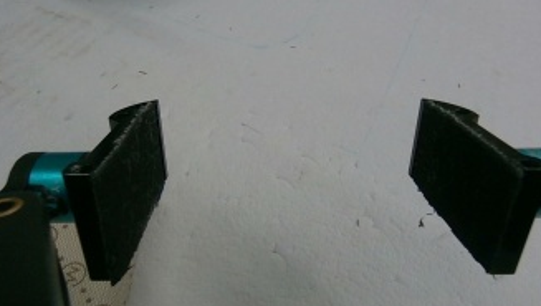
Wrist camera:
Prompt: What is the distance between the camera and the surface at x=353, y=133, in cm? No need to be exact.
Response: I'd say 20 cm.

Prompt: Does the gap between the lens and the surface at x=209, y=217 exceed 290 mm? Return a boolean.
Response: False

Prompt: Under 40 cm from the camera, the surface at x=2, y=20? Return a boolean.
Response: True

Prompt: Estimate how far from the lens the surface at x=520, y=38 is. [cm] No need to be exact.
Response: It's 26 cm away.

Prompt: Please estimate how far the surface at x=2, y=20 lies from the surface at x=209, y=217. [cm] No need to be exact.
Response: Just about 22 cm.

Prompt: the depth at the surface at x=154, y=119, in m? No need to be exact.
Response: The depth is 0.11 m.

